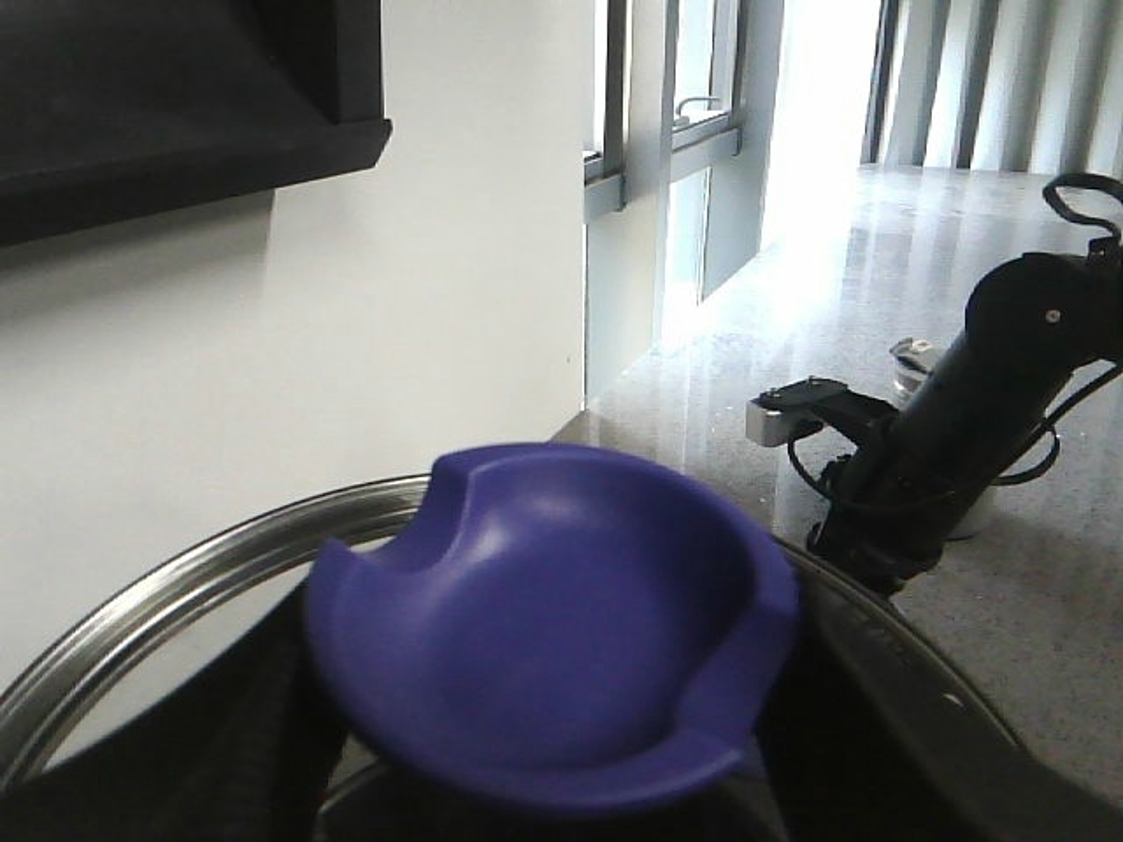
**Question:** The steel-rimmed lid or the dark blue knob: which one is nearer the camera?
**Answer:** The dark blue knob

**Question:** Measure how far the steel-rimmed lid at x=165, y=595 and the dark blue knob at x=551, y=628 are from each other. No need to be exact.
**Answer:** Approx. 10 centimeters

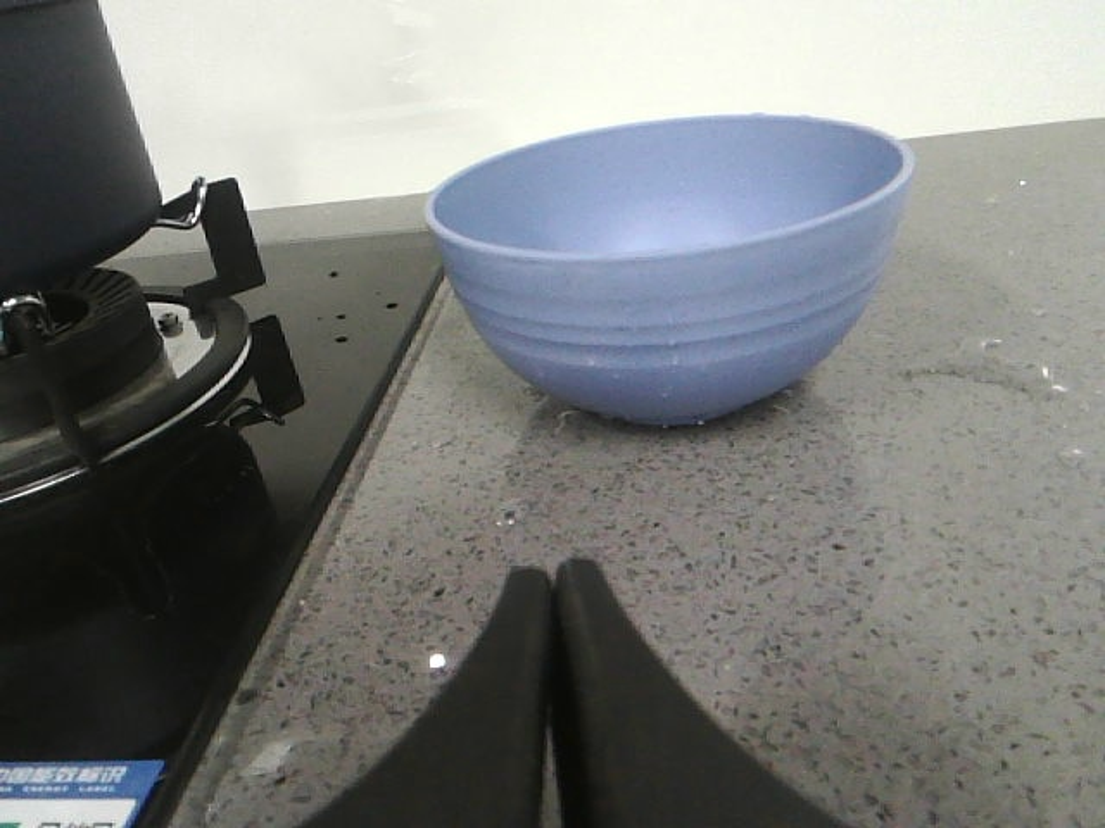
**Question:** Measure how far the light blue bowl at x=674, y=259 and the speckled grey desk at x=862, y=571 are from each other. No need to be exact.
**Answer:** Approx. 9 centimeters

